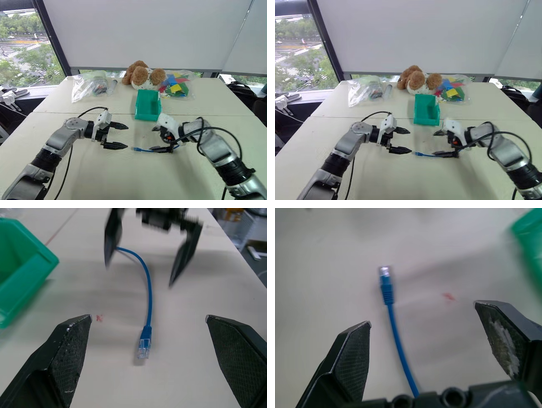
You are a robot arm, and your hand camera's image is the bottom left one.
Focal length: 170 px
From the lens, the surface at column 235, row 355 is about 7 centimeters away.
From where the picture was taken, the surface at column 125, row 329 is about 19 centimeters away.
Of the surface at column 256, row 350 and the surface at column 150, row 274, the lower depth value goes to the surface at column 256, row 350.
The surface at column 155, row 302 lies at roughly 22 centimeters from the camera.
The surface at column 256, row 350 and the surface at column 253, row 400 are 2 centimeters apart.
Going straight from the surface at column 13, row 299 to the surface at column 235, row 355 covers 20 centimeters.
